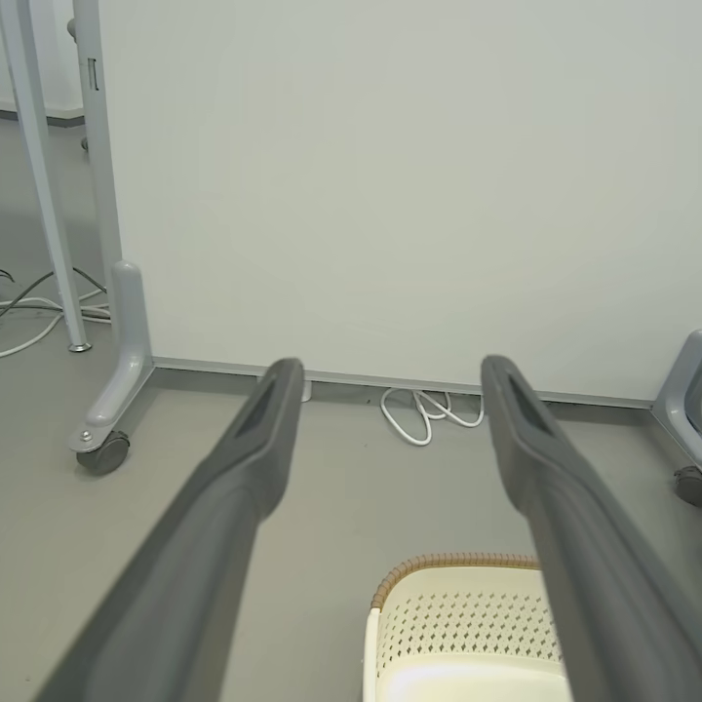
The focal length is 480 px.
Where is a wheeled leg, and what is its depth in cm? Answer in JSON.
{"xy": [101, 445], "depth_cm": 64.7}
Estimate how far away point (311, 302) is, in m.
0.755
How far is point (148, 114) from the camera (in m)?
0.605
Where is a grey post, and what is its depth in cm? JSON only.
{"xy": [686, 406], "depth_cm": 91.4}
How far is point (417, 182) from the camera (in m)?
0.671
